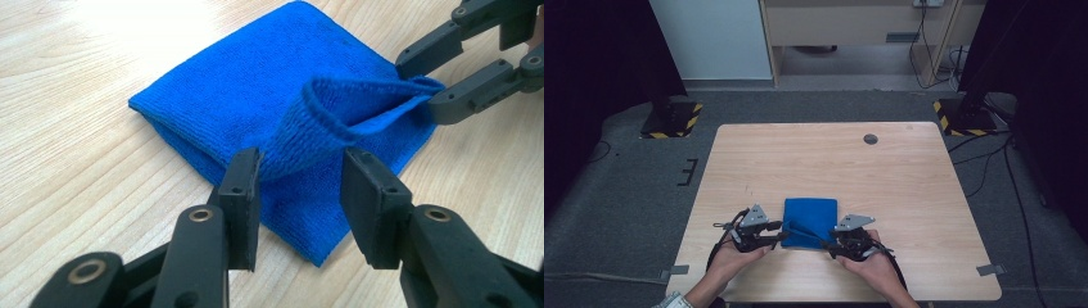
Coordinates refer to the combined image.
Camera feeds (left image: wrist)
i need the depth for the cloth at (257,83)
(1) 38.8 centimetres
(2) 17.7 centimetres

(2)

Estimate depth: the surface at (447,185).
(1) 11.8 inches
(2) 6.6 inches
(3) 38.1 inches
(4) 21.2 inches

(2)

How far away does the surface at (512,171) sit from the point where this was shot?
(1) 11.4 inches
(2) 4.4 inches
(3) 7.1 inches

(3)

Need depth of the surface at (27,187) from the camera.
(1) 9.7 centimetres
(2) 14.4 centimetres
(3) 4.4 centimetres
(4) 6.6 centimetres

(2)

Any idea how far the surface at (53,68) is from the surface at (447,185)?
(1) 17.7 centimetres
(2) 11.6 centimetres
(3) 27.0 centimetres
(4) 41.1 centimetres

(3)

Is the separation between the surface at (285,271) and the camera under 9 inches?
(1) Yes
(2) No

(1)

